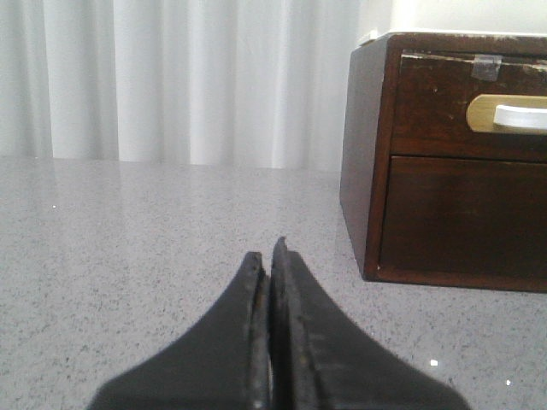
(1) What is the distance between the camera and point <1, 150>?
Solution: The camera is 84.6 cm from point <1, 150>.
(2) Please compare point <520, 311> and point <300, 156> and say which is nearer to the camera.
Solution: Closer: point <520, 311>
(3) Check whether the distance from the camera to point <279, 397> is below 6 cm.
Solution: No.
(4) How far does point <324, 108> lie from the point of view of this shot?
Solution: It's about 78.8 cm away.
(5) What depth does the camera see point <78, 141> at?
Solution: The camera is 83.2 cm from point <78, 141>.
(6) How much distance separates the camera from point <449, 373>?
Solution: Looks like 26.7 cm.
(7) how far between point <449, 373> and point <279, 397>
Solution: 22.1 cm or so.
